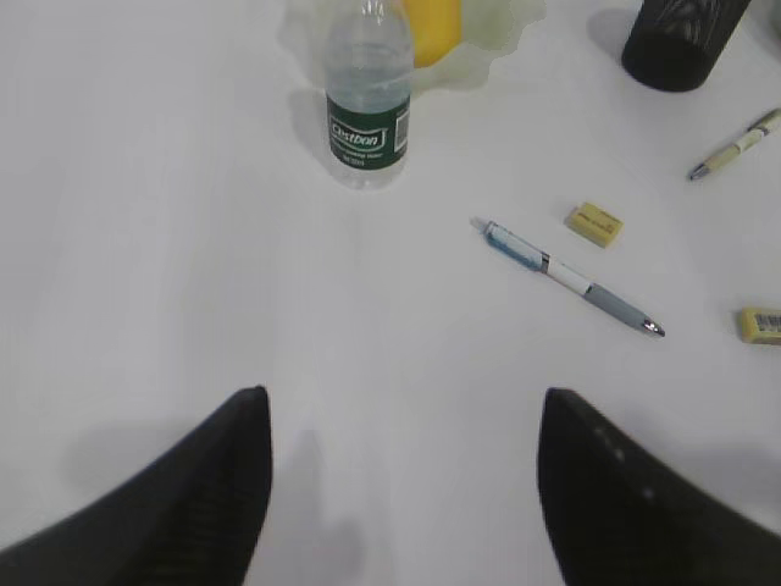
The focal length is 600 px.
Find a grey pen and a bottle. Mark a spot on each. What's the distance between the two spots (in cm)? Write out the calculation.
Grey pen: at (538, 261), depth ≈ 41.6 cm
Bottle: at (370, 54), depth ≈ 36.7 cm
Difference across the image ≈ 17.0 cm
Depth difference = 41.6 - 36.7 = 4.9 cm
Distance = √(difference across the image² + depth difference²) = √(17.0² + 4.9²) = 17.7 cm
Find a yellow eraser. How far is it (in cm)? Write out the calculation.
Pixel: (592, 222)
Edges: (573, 212), (615, 236)
Size in pixels = √((615 - 573)² + (236 - 212)²) = 48 px
Real size ≈ 3.4 cm
Distance = focal length × real size / size in pixels = 600 × 3.4 / 48 = 42.5 cm
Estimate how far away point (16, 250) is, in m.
0.411
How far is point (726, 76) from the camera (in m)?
0.550
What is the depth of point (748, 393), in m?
0.374
